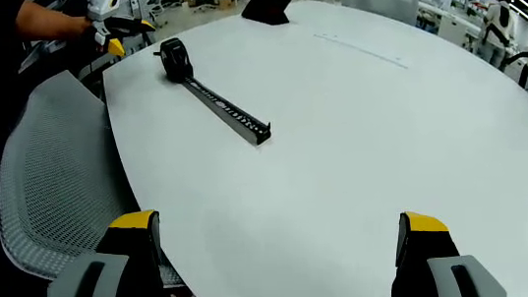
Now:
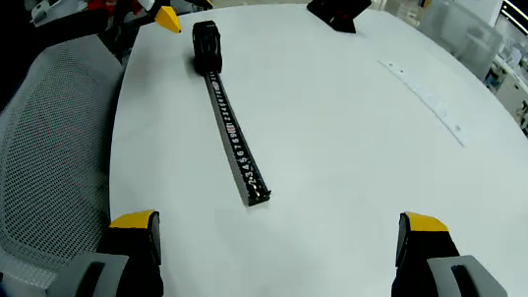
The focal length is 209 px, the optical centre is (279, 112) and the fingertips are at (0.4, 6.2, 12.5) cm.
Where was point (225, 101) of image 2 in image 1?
[208, 92]
